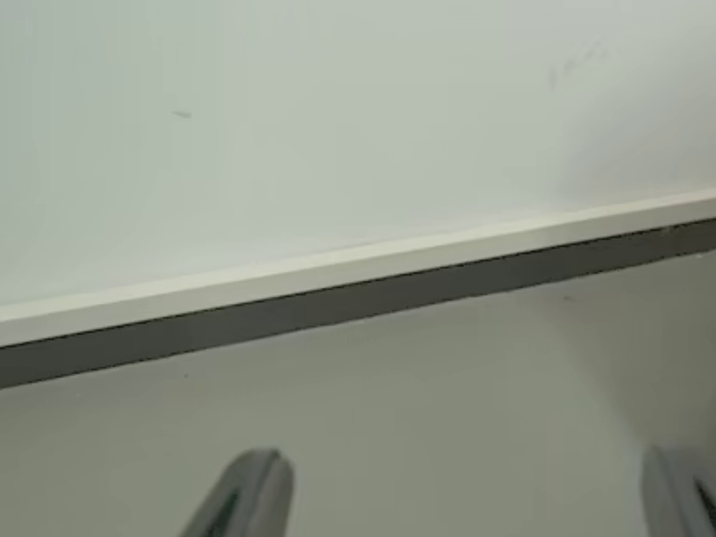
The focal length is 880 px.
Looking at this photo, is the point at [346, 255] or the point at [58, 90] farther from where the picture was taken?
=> the point at [346, 255]
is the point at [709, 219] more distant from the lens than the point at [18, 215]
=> yep
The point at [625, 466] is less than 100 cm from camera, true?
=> yep
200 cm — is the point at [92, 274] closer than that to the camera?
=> yep
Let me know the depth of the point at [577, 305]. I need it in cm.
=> approximately 77.5 cm
